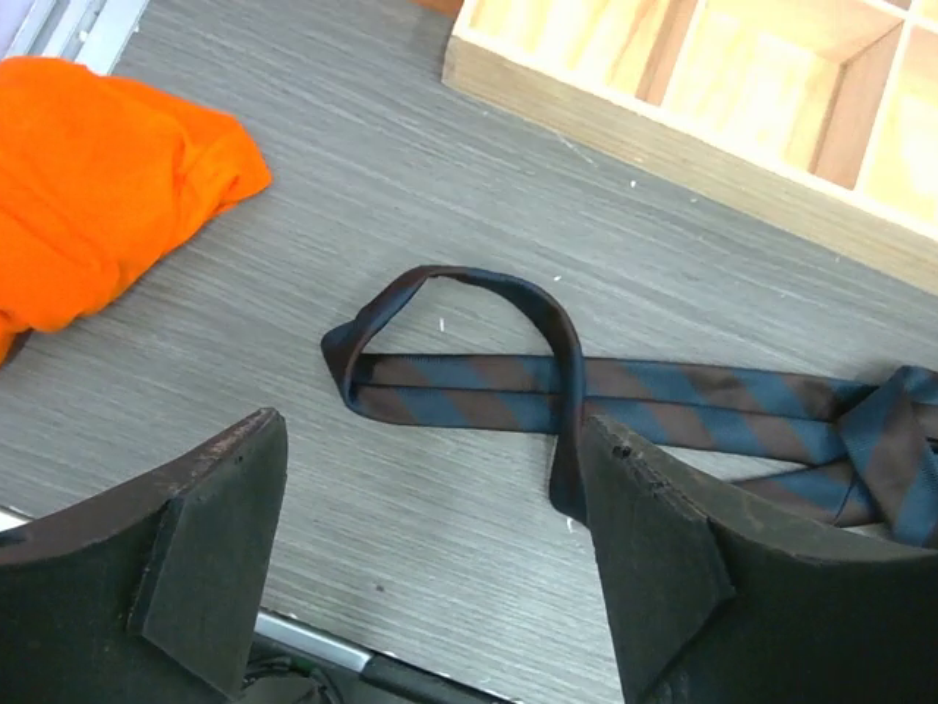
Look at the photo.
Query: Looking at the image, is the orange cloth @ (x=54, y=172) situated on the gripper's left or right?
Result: Left.
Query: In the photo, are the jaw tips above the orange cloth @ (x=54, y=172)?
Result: No.
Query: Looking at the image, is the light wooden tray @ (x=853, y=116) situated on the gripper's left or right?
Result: Right.
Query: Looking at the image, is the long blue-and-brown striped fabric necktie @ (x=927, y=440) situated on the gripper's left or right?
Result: Right.
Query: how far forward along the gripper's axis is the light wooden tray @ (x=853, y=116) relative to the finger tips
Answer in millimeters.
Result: 242 mm.
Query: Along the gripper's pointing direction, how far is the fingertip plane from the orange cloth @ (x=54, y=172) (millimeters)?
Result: 162 mm.
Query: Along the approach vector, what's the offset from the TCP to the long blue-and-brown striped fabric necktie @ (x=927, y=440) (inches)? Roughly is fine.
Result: 4 in.
